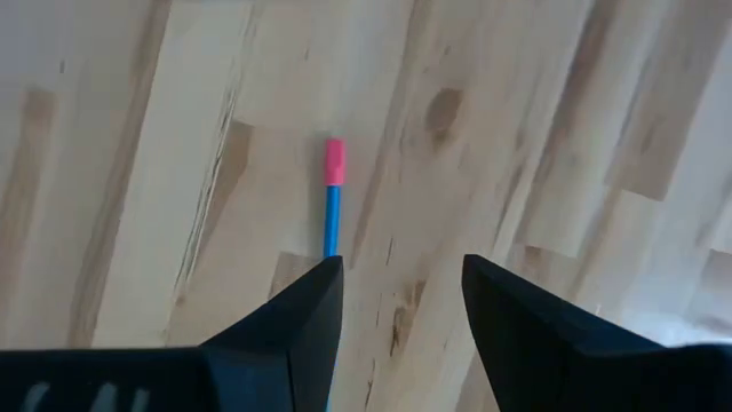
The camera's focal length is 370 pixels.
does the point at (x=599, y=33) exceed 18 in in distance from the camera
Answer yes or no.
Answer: no
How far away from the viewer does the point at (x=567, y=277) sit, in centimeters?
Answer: 23.7
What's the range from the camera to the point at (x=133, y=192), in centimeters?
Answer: 20.3
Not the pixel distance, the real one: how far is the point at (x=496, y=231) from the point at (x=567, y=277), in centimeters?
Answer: 5.8
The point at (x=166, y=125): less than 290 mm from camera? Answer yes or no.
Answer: yes
